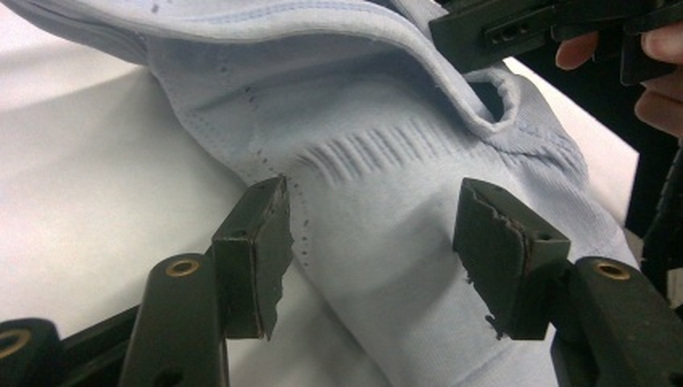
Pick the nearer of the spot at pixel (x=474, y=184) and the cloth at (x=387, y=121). spot at pixel (x=474, y=184)
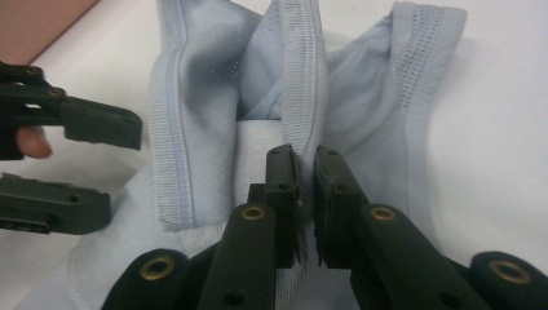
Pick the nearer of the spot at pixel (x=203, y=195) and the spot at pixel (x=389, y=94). spot at pixel (x=203, y=195)
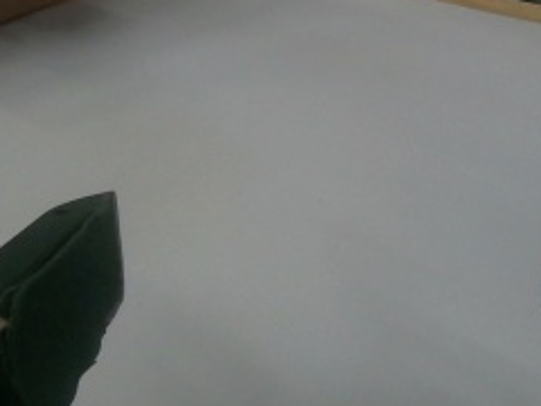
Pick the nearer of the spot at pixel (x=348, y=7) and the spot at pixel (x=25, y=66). spot at pixel (x=25, y=66)
